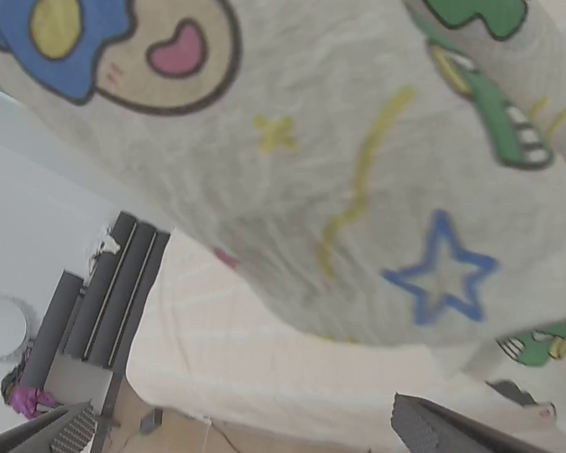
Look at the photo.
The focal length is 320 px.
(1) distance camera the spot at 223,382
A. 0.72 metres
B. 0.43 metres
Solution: B.
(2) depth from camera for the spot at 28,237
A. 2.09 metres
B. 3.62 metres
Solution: A.
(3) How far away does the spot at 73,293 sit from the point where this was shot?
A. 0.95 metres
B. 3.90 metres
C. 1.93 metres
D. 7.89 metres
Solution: C.
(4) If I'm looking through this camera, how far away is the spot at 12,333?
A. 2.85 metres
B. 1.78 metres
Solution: B.
